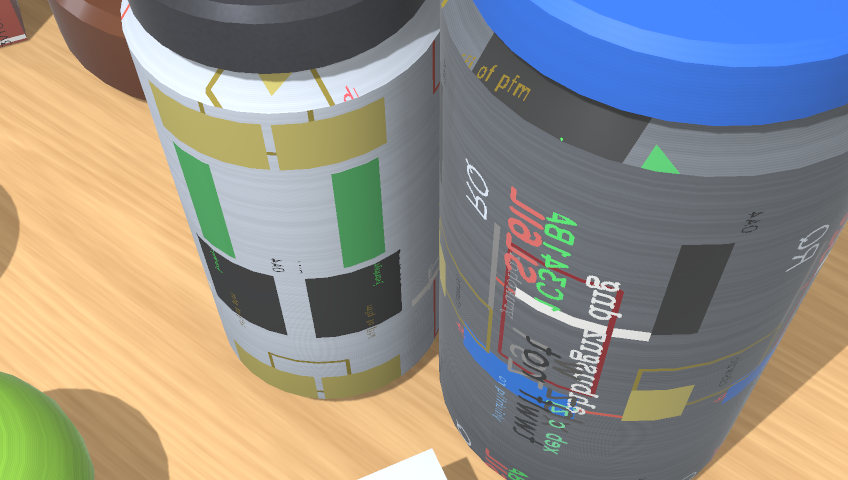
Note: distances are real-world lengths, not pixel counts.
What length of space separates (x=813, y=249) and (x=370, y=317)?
0.102 metres

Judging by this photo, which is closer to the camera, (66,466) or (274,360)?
(66,466)

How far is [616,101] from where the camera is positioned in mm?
137

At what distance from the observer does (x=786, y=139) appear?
0.140m

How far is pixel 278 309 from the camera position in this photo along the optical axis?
22.6 centimetres

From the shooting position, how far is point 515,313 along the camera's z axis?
187 millimetres

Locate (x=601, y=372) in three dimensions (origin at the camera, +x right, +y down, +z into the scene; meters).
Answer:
(0.033, 0.025, 0.189)

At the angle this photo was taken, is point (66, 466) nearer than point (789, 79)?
No

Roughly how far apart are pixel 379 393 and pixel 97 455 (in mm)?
73

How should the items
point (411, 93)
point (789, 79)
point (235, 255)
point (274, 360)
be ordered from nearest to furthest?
point (789, 79) < point (411, 93) < point (235, 255) < point (274, 360)

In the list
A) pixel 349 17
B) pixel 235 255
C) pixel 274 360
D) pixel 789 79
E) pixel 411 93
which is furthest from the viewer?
pixel 274 360

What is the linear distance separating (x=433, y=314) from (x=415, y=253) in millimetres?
37

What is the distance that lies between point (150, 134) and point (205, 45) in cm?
16.4

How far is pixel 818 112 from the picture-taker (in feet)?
0.448

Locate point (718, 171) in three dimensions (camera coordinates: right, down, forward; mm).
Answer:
(41, -9, 140)

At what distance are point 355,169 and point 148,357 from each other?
0.377ft

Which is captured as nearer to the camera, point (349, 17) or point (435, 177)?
point (349, 17)

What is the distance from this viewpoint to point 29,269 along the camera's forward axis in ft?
0.957

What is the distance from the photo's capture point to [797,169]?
14.1 centimetres

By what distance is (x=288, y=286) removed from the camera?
0.217 meters

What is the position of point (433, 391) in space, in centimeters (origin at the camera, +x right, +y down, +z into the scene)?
(0.3, 4.0, 26.8)

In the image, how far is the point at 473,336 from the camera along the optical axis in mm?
209

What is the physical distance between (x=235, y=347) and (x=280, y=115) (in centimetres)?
10.4
